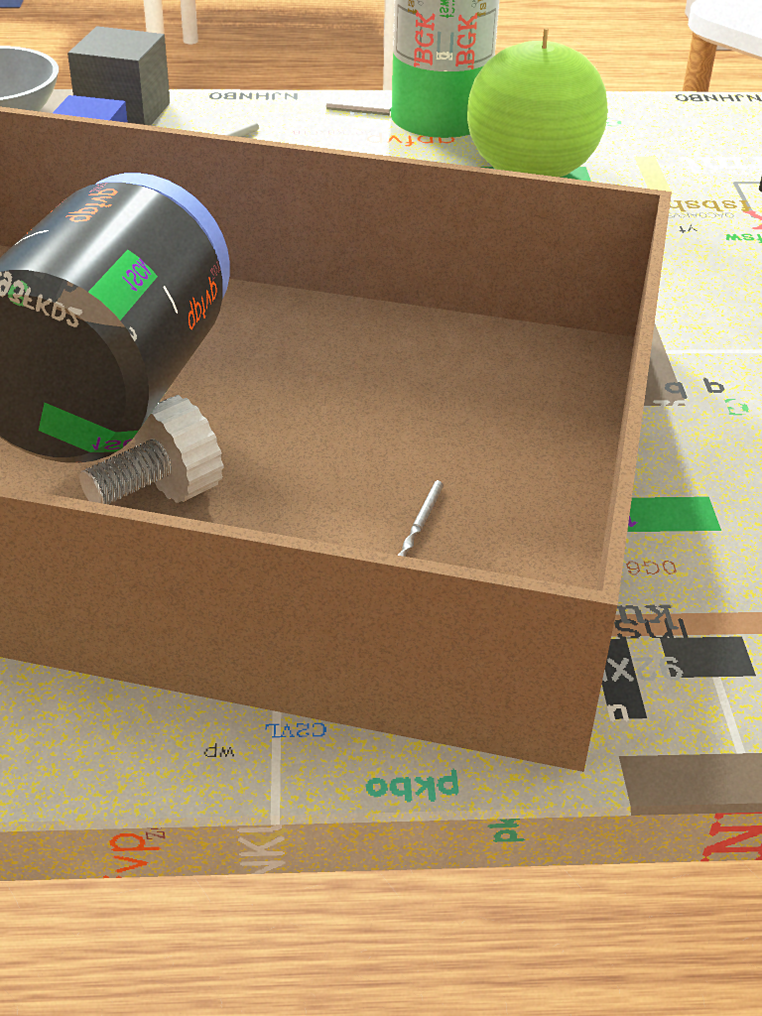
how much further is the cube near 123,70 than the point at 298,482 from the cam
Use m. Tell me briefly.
0.224 m.
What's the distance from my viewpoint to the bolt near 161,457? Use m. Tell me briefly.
0.491 m or so.
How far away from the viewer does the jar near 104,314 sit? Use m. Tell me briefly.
I'd say 0.430 m.
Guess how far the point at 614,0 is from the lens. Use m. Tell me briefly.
Close to 2.695 m.
